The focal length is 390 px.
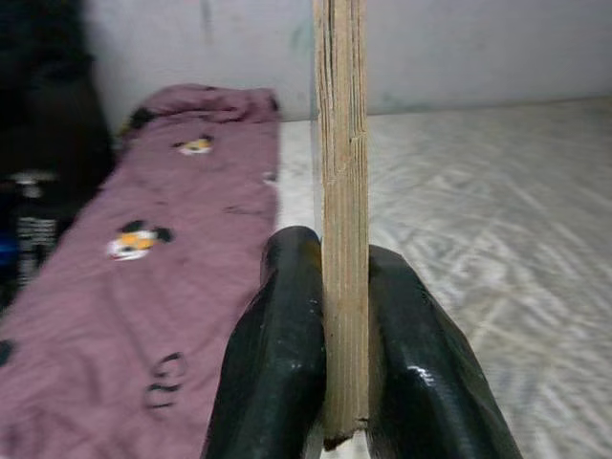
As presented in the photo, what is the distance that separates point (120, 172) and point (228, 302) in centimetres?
61.2

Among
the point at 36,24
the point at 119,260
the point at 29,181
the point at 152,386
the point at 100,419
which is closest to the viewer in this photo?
the point at 100,419

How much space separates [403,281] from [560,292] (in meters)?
0.665

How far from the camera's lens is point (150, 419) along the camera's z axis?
0.420 metres

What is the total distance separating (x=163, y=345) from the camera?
0.529 meters

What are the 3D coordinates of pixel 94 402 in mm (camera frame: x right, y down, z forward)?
(-256, 209, 462)

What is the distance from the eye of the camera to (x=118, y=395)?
1.536ft

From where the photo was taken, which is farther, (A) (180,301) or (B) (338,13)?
(A) (180,301)

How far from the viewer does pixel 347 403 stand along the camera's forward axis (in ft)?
0.231

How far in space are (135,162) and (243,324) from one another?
1.099 metres

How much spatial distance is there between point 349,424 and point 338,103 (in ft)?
0.195

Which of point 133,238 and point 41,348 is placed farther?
point 133,238

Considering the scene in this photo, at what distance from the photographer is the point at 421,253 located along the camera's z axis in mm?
707

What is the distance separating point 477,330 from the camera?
55.5 cm

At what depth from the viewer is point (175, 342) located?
53.1 centimetres

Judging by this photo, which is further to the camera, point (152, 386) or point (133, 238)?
point (133, 238)

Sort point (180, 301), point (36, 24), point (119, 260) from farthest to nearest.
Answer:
point (36, 24)
point (119, 260)
point (180, 301)

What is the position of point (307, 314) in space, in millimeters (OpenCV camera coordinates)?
(0, 14, 63)

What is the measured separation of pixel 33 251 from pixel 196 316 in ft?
2.511

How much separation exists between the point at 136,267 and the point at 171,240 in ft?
0.286

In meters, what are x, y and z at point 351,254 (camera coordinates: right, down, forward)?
(0.008, 0.005, 0.070)

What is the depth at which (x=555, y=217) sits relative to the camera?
2.568 ft

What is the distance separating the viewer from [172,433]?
0.416 m
